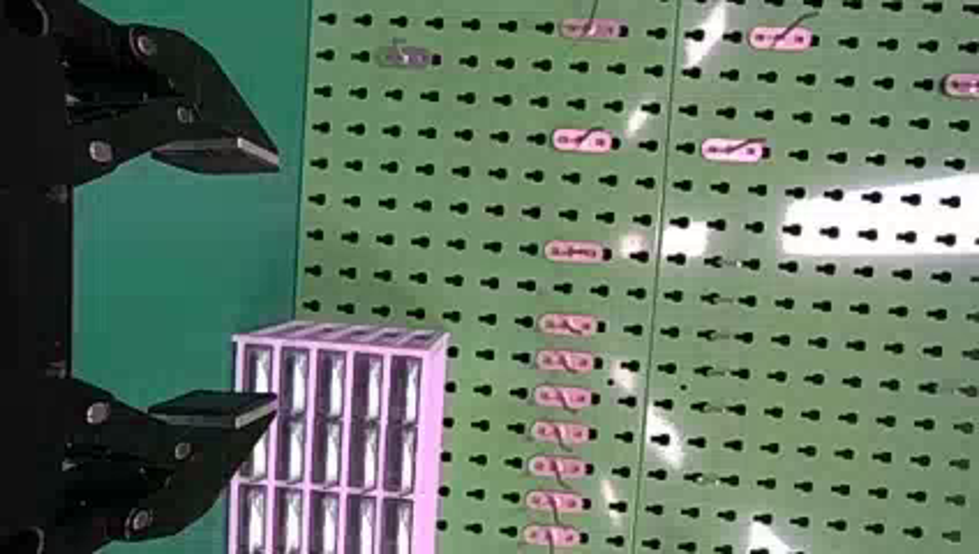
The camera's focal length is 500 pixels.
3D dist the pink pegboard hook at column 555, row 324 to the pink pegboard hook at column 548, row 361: 0.053 m
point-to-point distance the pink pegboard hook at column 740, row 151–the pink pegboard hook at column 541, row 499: 0.545 m
